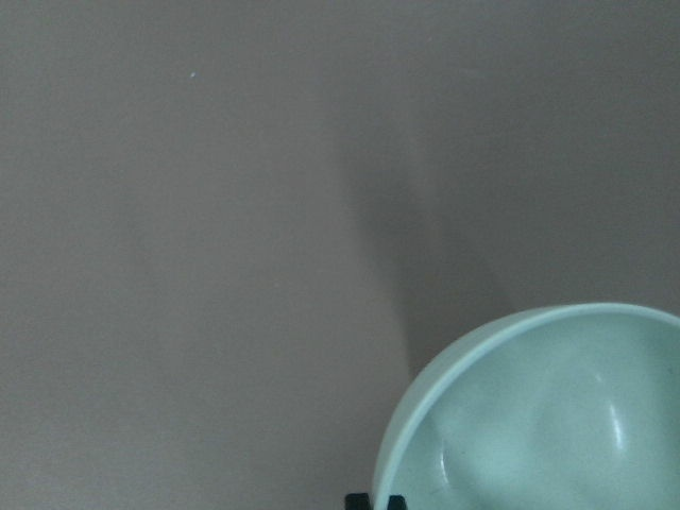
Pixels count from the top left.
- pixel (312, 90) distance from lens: 20.3 centimetres
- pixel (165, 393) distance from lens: 20.1 centimetres
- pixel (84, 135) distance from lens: 19.2 centimetres
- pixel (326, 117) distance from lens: 20.4 centimetres
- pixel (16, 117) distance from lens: 18.9 centimetres
